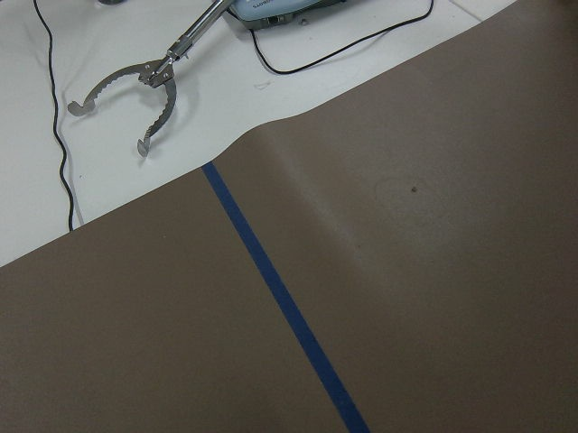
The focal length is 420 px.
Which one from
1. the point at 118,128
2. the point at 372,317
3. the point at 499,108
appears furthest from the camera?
the point at 118,128

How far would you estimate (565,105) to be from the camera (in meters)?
0.327

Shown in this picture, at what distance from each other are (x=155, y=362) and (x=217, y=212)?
115mm

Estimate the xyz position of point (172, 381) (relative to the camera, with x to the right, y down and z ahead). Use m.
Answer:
(-0.073, 0.101, 0.262)

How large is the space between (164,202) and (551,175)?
28.8 centimetres

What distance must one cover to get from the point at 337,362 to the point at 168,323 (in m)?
0.115

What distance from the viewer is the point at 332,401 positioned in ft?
0.792

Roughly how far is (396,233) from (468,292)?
6.0 cm

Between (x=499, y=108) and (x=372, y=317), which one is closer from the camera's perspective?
(x=372, y=317)

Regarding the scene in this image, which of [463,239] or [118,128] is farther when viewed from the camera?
[118,128]

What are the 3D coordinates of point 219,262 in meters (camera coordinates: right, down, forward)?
(-0.050, 0.031, 0.300)

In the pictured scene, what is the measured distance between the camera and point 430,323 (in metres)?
0.256

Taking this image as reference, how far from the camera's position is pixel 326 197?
316 millimetres

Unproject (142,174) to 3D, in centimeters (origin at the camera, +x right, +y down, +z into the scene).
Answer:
(-17.3, -5.2, 49.4)

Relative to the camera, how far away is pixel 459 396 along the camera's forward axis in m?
0.233

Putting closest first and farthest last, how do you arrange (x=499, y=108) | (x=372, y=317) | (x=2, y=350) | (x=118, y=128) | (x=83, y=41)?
1. (x=372, y=317)
2. (x=2, y=350)
3. (x=499, y=108)
4. (x=118, y=128)
5. (x=83, y=41)

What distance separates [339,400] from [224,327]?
0.085 metres

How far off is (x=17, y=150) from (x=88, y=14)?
0.293 m

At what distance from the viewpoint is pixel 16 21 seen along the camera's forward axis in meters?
0.721

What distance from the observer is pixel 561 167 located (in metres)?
0.299

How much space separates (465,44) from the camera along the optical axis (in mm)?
378

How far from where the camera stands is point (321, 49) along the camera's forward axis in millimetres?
566

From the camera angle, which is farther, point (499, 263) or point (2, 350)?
point (2, 350)
